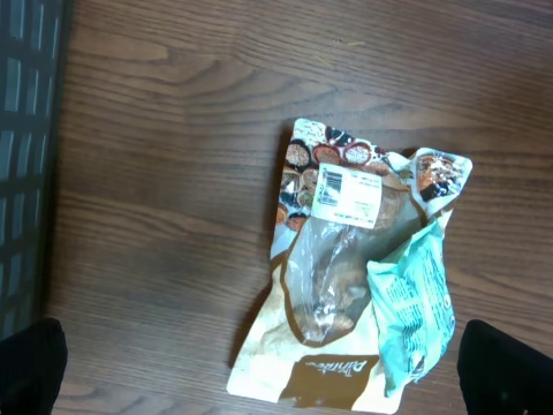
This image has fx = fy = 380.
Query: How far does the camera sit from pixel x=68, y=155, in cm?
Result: ~28.2 centimetres
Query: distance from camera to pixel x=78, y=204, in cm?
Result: ~28.8 centimetres
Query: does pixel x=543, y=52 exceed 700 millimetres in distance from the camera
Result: No
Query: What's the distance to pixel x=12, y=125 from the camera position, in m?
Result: ~0.201 metres
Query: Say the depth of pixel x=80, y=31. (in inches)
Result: ~10.7 inches
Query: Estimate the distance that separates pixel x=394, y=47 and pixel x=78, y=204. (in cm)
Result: ~27.7 centimetres
